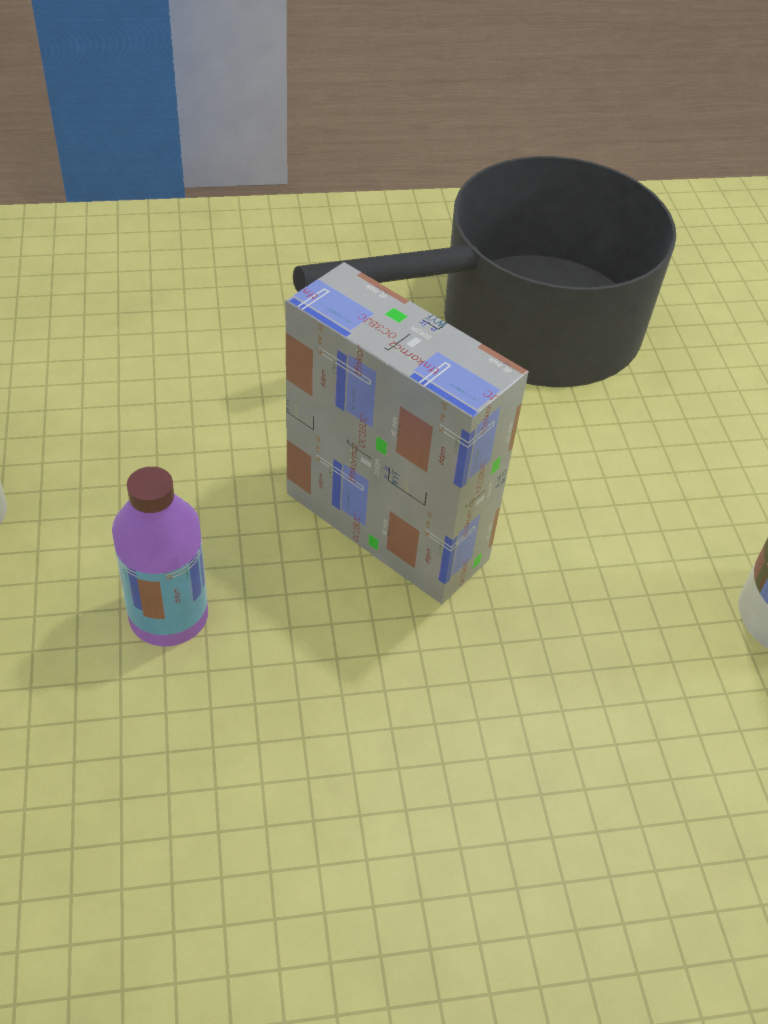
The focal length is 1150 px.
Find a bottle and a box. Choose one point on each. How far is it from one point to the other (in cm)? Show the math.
Bottle: pixel (160, 560), depth ≈ 77.3 cm
Box: pixel (397, 428), depth ≈ 79.5 cm
Difference across the image ≈ 18.3 cm
Depth difference = 79.5 − 77.3 = 2.2 cm
Total distance = √(difference across the image² + depth difference²) = √(18.3² + 2.2²) = 18.4 cm
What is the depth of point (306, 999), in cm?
69.3
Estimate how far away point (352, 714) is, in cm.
82.1
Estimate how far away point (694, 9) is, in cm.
308.4
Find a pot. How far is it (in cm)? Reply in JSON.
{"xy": [549, 244], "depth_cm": 116.6}
